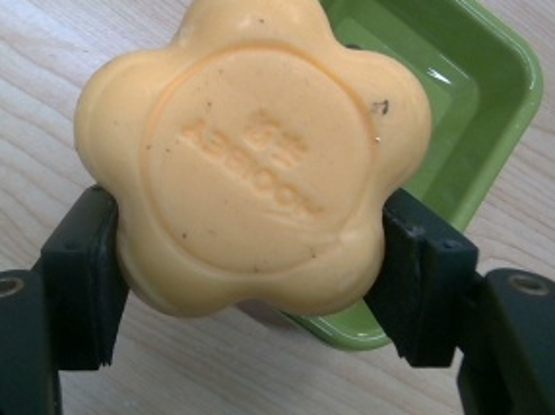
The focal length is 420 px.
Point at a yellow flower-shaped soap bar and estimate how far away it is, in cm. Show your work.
Pixel: (253, 127)
Edge pixels: (122, 264), (394, 60)
Span in pixels = √((394 − 122)² + (264 − 60)²) = 340 px
Real span ≈ 6.3 cm
Distance = focal length × real span / span in pixels = 420 × 6.3 / 340 = 7.8 cm
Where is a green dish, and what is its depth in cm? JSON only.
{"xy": [400, 12], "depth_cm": 16.8}
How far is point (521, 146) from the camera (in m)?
0.19
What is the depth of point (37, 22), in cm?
16.5
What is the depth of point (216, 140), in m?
0.07
